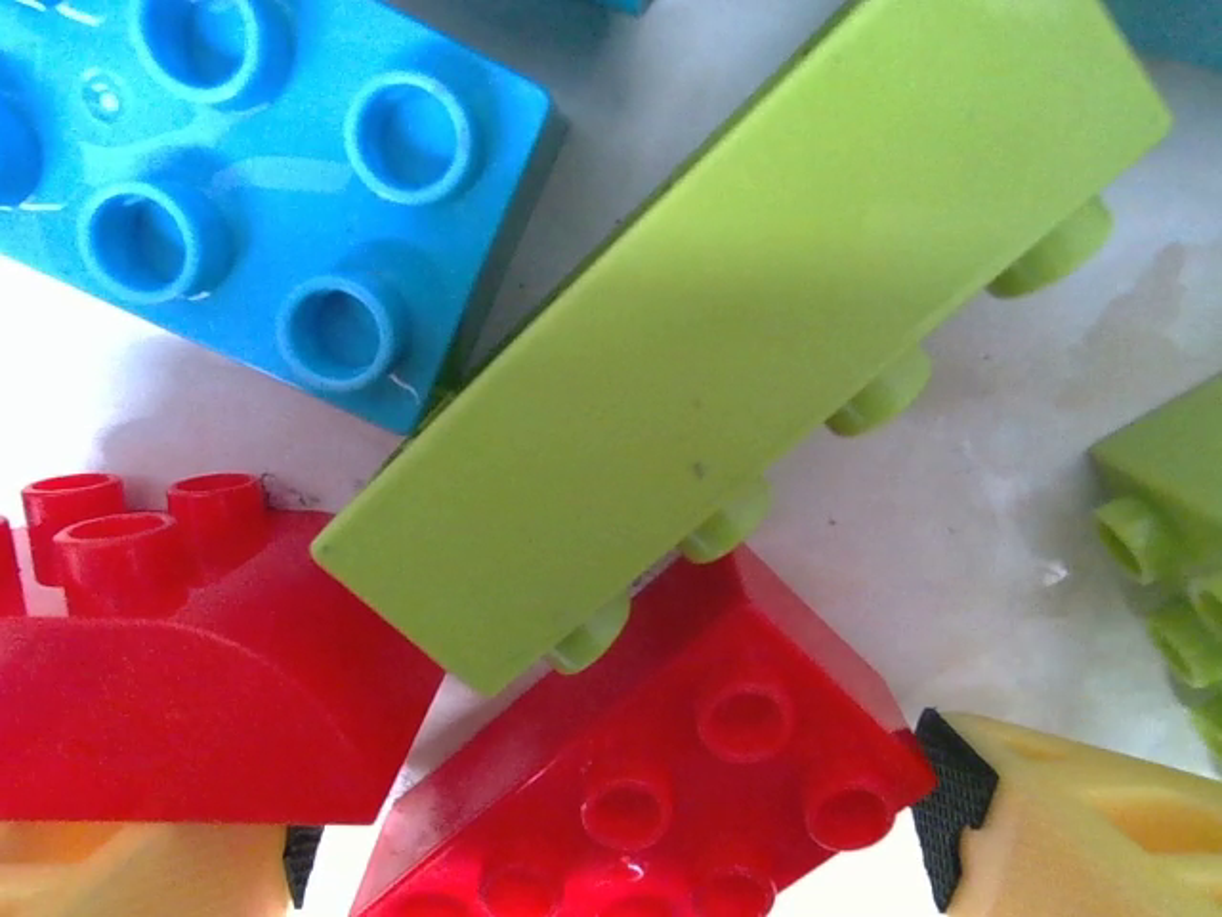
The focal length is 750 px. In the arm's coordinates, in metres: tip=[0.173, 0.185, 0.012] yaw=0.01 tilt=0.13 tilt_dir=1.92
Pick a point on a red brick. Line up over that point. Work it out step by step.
Red brick: pixel (652, 763)
Spot straight below the gripper: (616, 750)
Gap right in the image ≈ 0.004 m
Gap up in the image ≈ 0.010 m
Image right, in the arm's axes = (cos(yaw), sin(yaw)) = (cos(0.01), sin(0.01)) = (1.000, 0.010)
Image up, in the arm's axes = (-sin(yaw), cos(yaw)) = (-0.010, 1.000)
Move = gap right × image right + gap up × image up = 0.004 × (1.000, 0.010) + 0.010 × (-0.010, 1.000) = (0.004, 0.010) m
Goal = tip + move = (0.173, 0.185) + (0.004, 0.010) = (0.177, 0.195) m
Length of the move = √(0.004² + 0.010²) = 0.011 m
Already lined up (within 0.02 m)? 0.011 < 0.02, so yes
